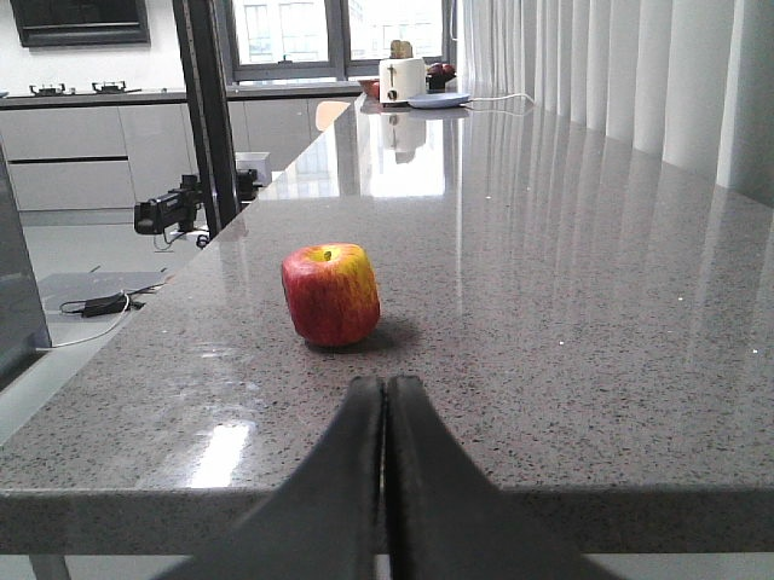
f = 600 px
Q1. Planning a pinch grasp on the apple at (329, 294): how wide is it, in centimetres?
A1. 6.4 centimetres

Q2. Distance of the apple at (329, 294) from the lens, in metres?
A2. 0.400 metres

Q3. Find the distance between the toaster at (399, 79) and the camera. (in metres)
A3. 2.207 metres

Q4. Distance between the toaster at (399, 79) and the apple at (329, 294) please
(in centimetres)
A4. 194.8 centimetres

